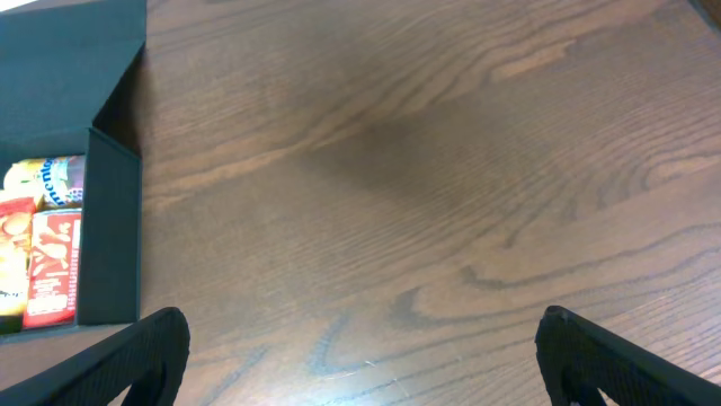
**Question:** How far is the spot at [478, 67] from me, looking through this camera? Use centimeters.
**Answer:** 43.4

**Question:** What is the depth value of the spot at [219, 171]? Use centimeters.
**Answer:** 40.7

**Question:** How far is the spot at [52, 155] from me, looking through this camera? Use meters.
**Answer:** 0.363

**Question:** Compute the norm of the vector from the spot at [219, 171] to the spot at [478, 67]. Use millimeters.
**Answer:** 325

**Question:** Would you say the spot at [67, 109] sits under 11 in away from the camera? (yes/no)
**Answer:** No.

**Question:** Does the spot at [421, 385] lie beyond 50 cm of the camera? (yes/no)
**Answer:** No.

